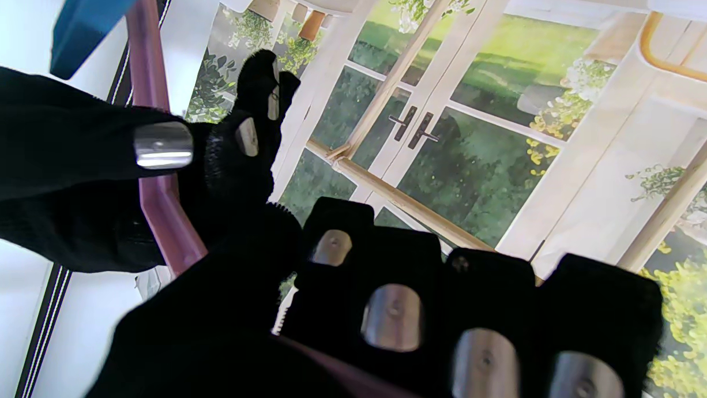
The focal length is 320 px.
Question: How far is the point at x=293, y=119 from me, looking through this camera? Measure in inches. Round it. Return JSON.
Answer: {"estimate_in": 33}

Question: Please verify whether the lens is less than 10 inches from the point at x=380, y=79. Return JSON.
Answer: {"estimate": false}

Question: Let me know the depth of the point at x=126, y=293. Measure in inches. Round it. Return JSON.
Answer: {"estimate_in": 48}

Question: Which is nearer to the camera, would you say: the point at x=326, y=173 or the point at x=44, y=352? Return JSON.
Answer: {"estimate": "point at x=326, y=173"}

